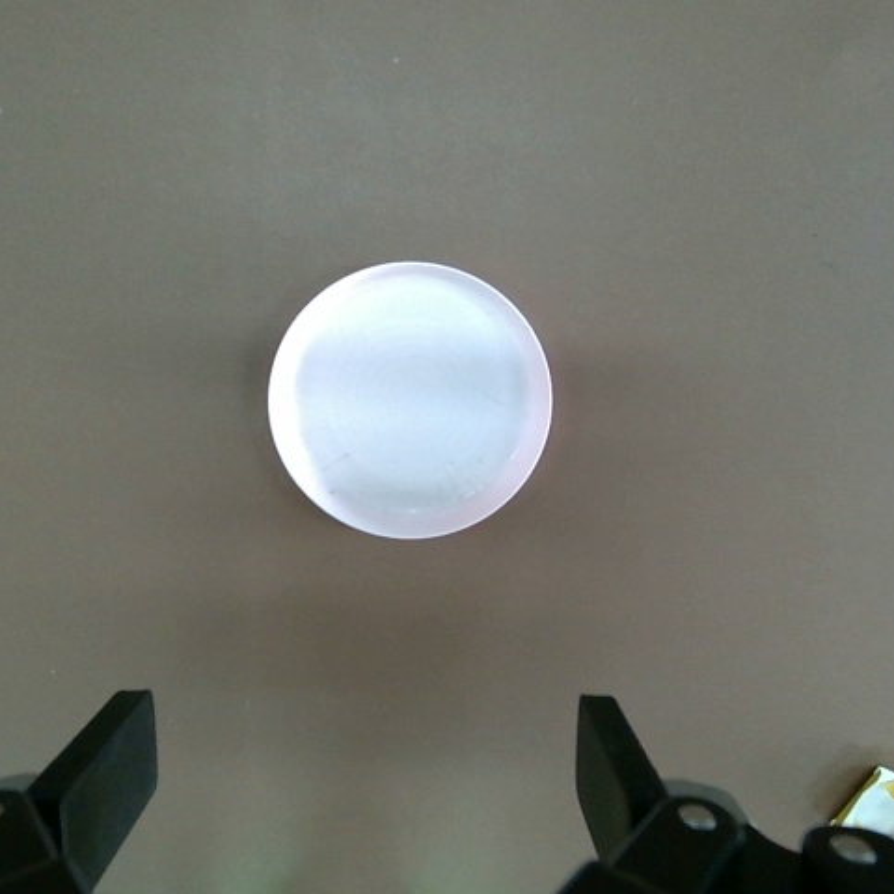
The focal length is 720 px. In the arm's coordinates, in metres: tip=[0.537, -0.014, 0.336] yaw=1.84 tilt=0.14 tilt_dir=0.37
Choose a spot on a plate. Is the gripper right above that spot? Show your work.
Plate: pixel (408, 401)
Spot straight below the gripper: (391, 414)
Gap right in the image ≈ 0.012 m
Gap up in the image ≈ 0.008 m
Image right, in the arm's axes = (cos(yaw), sin(yaw)) = (cos(1.84), sin(1.84)) = (-0.266, 0.964)
Image up, in the arm's axes = (-sin(yaw), cos(yaw)) = (-0.964, -0.266)
Move = gap right * image right + gap up * image up = 0.012 * (-0.266, 0.964) + 0.008 * (-0.964, -0.266) = (-0.011, 0.009) m
New position = tip + move = (0.537, -0.014) + (-0.011, 0.009) = (0.526, -0.005) m
Distance to move = sqrt((-0.011)^2 + 0.009^2) = 0.014 m
Lined up (within 0.02 m)? 0.014 < 0.02, so yes
